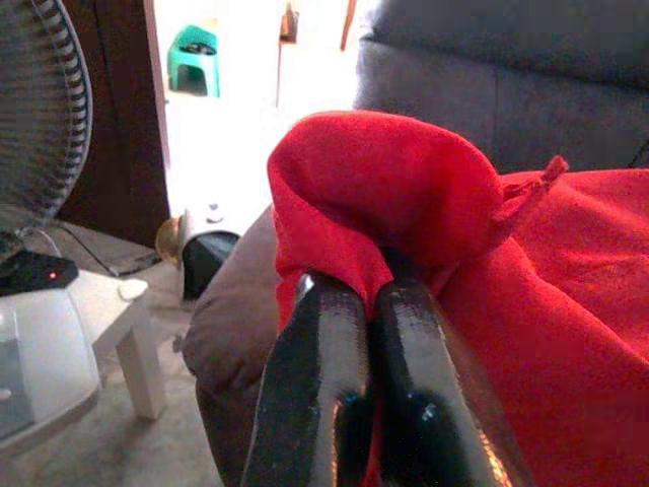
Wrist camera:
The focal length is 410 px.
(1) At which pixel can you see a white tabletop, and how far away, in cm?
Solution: <61, 336>, 54.3 centimetres
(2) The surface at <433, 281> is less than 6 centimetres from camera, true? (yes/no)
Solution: no
